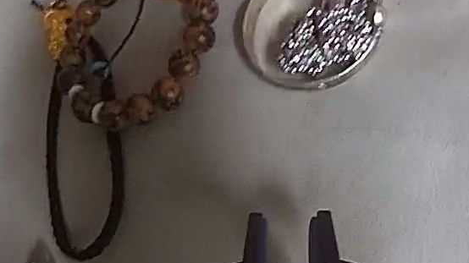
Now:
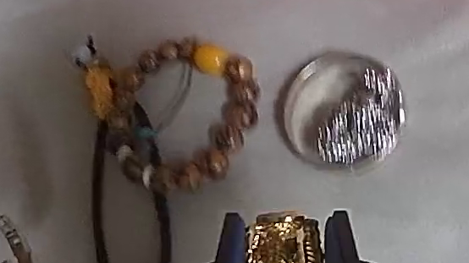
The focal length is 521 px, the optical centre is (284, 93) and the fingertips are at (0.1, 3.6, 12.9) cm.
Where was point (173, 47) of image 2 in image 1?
out of view
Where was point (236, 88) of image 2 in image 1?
[191, 7]
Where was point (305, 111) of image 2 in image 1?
[269, 25]
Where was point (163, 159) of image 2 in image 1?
[118, 94]
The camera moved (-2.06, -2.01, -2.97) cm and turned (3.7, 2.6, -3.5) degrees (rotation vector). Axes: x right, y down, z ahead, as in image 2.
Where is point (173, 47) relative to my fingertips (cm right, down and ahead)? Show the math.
Same point in image 1: out of view, so can't triangulate
Estimated depth ≈ 23.6 cm
Right of the camera = (x − centre x) × depth ÷ focal length = (173 − 284) × 23.6 ÷ 521 = -5.0 cm
Down from the camera = (y − centre y) × depth ÷ focal length = (47 − 93) × 23.6 ÷ 521 = -2.1 cm
Offset = (right, down, depth) − fingertips = (-5.0, -2.1, 23.6) − (0.1, 3.6, 12.9) = (-5.1, -5.7, 10.7) cm
Between the fingers? no
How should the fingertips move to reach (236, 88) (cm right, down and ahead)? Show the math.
Same point in image 1: (191, 7)
Lens distortion: small
Without the rotation = (191, 7) rotated by (-3.7, -2.6, 3.5) degrees = (172, 34)
Parallax in x = 172 − 236 = -64 px
Pixels from centre = 172 − 284 = -112 px
Depth = (focal length × move right − pixels from centre × move ahead) ÷ parallax = (521 × (-2.06) − (-112) × (-2.97)) ÷ (-64) = (-1073.26 − 332.64) ÷ (-64) = -1405.9 ÷ (-64) = 22.0 cm
Right of the camera = (x − centre x) × depth ÷ focal length = (236 − 284) × 22.0 ÷ 521 = -2.0 cm
Down from the camera = (y − centre y) × depth ÷ focal length = (88 − 93) × 22.0 ÷ 521 = -0.2 cm
Offset = (right, down, depth) − fingertips = (-2.0, -0.2, 22.0) − (0.1, 3.6, 12.9) = (-2.1, -3.8, 9.1) cm
Between the fingers? no
